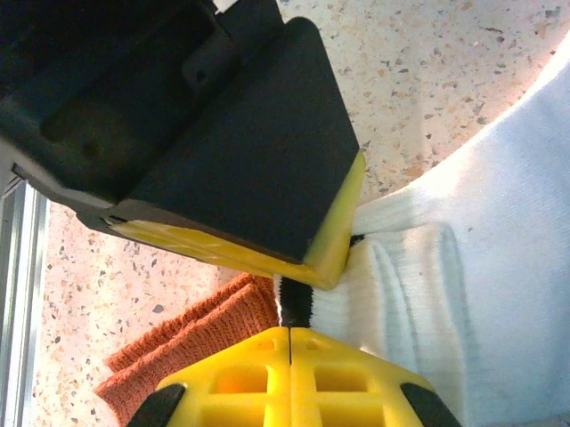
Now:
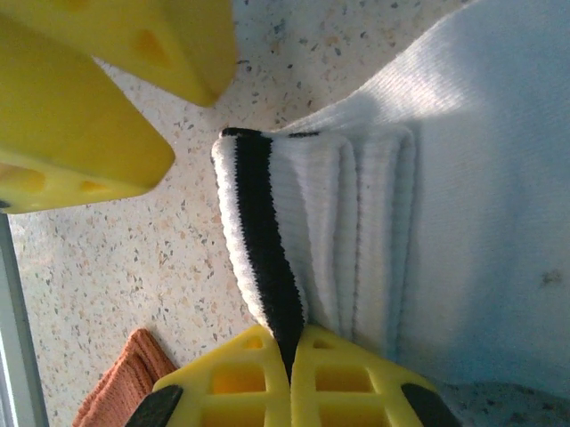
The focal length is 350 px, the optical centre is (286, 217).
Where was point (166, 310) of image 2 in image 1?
hidden
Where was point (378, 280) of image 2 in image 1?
out of view
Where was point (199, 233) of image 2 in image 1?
[380, 180]
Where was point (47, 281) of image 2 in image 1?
hidden
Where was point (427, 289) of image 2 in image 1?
out of view
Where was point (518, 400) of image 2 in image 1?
out of view
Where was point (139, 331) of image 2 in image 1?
hidden
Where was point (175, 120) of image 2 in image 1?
[382, 58]
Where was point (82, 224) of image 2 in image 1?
hidden
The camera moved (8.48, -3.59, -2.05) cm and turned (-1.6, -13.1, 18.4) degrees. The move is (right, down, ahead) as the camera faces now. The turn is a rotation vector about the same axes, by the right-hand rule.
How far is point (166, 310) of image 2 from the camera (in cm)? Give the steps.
Same point in image 1: hidden, so can't triangulate
Depth ≈ 14.2 cm
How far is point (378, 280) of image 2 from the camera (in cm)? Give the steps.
Same point in image 1: out of view, so can't triangulate
Depth ≈ 8.3 cm
